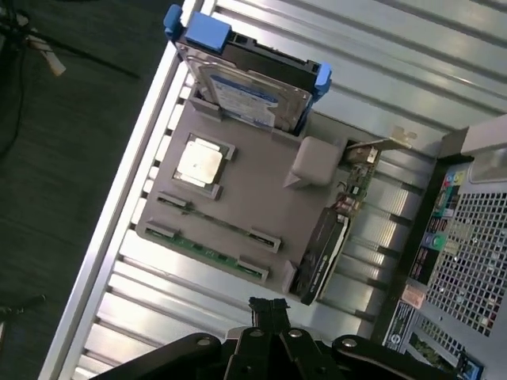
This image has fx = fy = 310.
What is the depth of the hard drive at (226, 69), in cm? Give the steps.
Physical size ~ 10.7 cm
Edge pixels: (177, 49), (312, 104)
Size in the image = sqrt((312 - 177)**2 + (104 - 49)**2) = 146 px
Depth = focal length * physical size / size in the image = 310 * 10.7 / 146 = 22.7 cm
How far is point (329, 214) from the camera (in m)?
0.303
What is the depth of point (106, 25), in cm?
126.8
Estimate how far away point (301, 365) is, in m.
0.085
